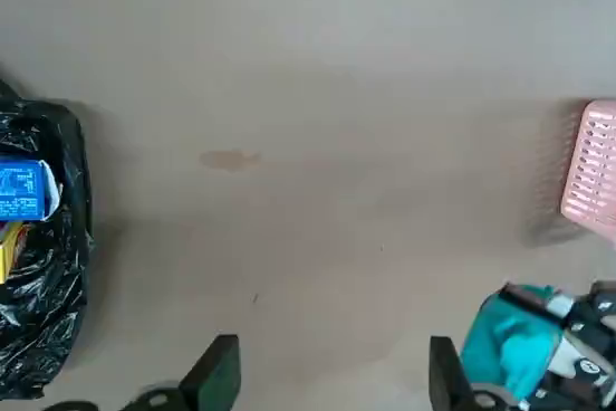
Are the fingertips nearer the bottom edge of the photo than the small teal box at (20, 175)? Yes.
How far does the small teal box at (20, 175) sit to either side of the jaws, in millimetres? 300 millimetres left to line up with the small teal box at (20, 175).
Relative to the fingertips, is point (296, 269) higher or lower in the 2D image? Point (296, 269) is higher in the 2D image.
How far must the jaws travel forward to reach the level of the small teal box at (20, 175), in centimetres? 23.3 centimetres in the pointing direction.
